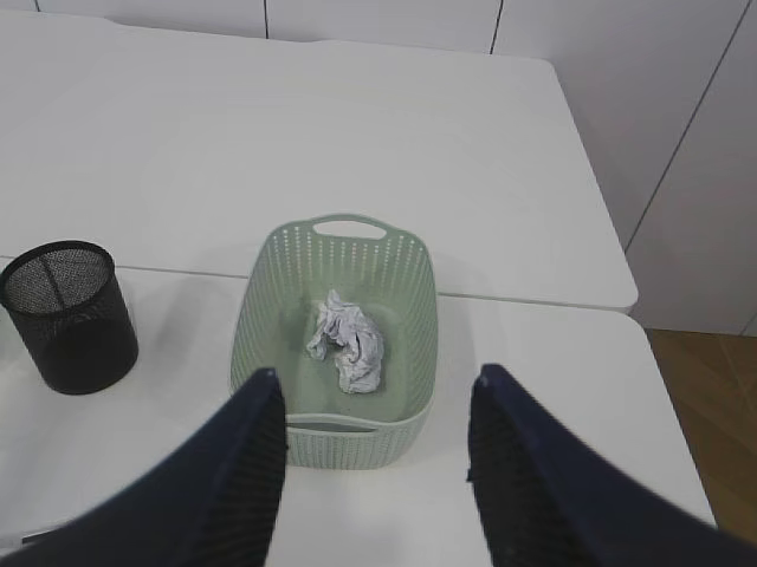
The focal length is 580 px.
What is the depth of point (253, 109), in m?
0.853
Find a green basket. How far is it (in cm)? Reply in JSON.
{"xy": [408, 297], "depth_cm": 55.9}
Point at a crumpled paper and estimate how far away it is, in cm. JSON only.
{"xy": [345, 343], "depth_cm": 49.3}
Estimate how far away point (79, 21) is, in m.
1.020
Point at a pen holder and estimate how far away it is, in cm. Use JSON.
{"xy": [70, 317], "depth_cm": 43.6}
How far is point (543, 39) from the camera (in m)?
1.016
